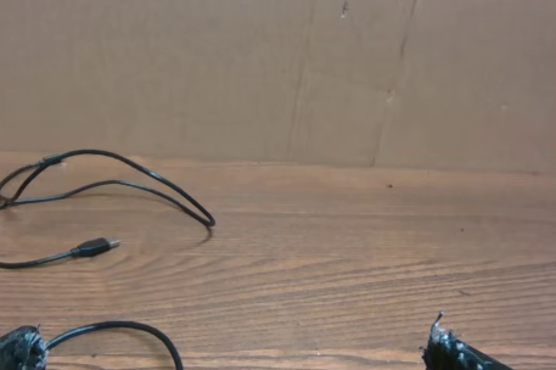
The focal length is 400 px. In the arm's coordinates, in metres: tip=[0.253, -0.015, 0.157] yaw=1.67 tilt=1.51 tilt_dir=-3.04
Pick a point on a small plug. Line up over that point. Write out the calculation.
Small plug: pixel (97, 246)
Going straight down, the gripper lands: below the picture
Error right in the picture ≈ -0.127 m
Error up in the picture ≈ 0.256 m
Picture right, in the arm's axes = (cos(yaw), sin(yaw)) = (cos(1.67), sin(1.67)) = (-0.099, 0.995)
Picture up, in the arm's axes = (-sin(yaw), cos(yaw)) = (-0.995, -0.099)
Move = error right × picture right + error up × picture up = -0.127 × (-0.099, 0.995) + 0.256 × (-0.995, -0.099) = (-0.242, -0.152) m
New position = tip + move = (0.253, -0.015) + (-0.242, -0.152) = (0.011, -0.167) m
Distance to move = √((-0.242)² + (-0.152)²) = 0.286 m
Lined up to begin with (within 0.02 m)? 0.286 ≥ 0.02, so no
